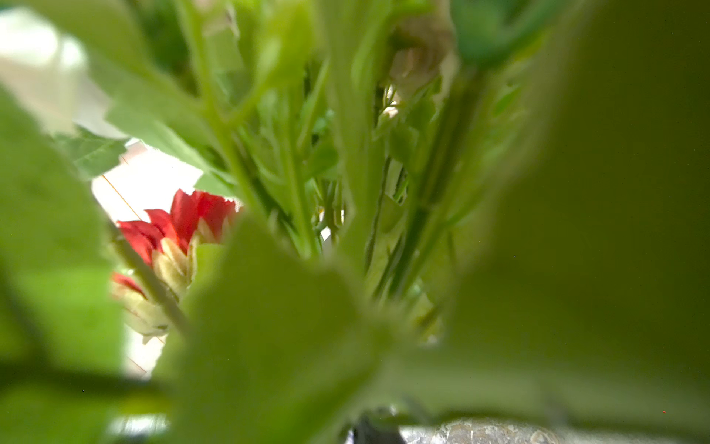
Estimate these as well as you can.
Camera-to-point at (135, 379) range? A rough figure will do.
About 75 millimeters.
